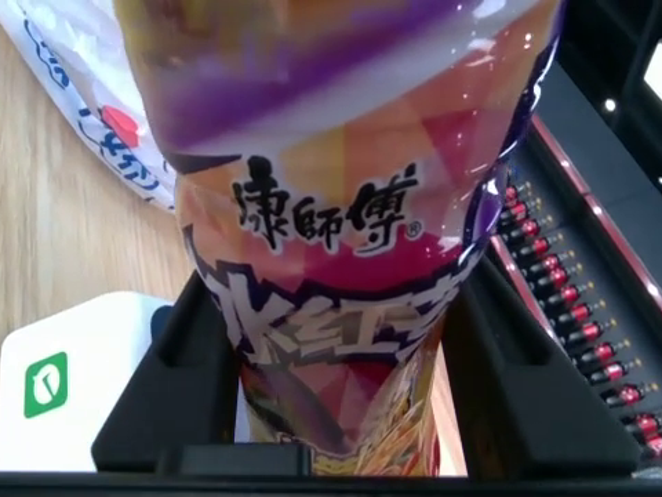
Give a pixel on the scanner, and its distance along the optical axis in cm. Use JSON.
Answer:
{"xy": [73, 394], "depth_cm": 14.1}

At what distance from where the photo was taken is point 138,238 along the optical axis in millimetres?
270

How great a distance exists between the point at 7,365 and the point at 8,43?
19.0 centimetres

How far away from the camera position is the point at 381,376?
88 millimetres

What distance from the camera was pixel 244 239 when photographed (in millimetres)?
67

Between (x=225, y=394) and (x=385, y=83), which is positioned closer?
(x=385, y=83)

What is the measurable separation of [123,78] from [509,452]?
9.94 inches

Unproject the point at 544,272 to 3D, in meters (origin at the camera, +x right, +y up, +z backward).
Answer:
(0.965, -0.112, -2.107)

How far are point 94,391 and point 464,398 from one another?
0.114m

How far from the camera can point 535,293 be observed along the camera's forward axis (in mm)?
2084

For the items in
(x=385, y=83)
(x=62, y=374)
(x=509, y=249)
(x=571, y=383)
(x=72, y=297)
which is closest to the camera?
(x=385, y=83)

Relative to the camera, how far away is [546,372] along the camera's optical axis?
0.079 metres

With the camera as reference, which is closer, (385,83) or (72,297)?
(385,83)

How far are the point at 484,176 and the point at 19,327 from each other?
0.188 m

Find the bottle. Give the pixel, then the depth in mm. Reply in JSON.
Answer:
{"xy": [335, 249], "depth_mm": 66}

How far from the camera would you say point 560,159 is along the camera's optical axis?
87.39 inches

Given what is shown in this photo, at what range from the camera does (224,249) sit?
6.9 cm

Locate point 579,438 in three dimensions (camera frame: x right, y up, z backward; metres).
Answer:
(0.037, -0.028, -0.068)

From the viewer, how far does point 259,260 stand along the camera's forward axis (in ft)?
0.225
